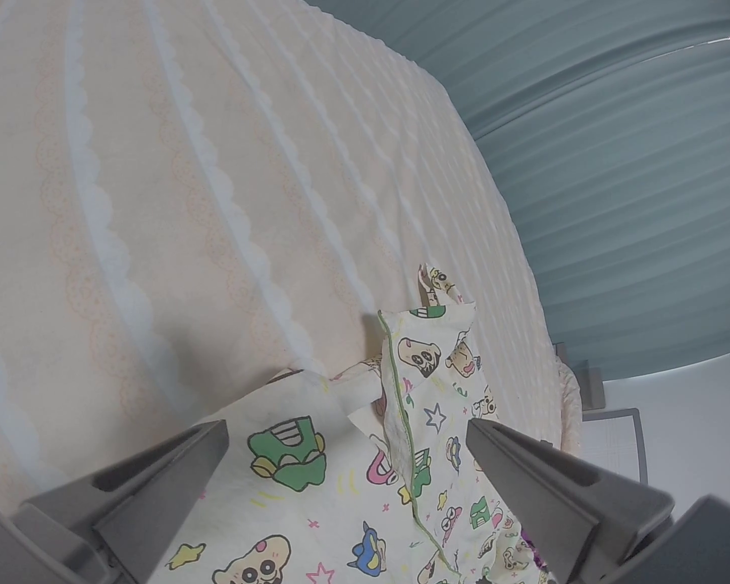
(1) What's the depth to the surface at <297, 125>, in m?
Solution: 0.218 m
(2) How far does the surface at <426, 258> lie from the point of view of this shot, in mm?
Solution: 320 mm
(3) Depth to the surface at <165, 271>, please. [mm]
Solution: 114 mm
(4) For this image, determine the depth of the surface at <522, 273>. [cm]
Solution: 86.3 cm
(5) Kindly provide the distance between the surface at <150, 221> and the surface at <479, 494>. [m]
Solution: 0.445 m
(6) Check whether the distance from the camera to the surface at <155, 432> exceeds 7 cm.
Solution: yes
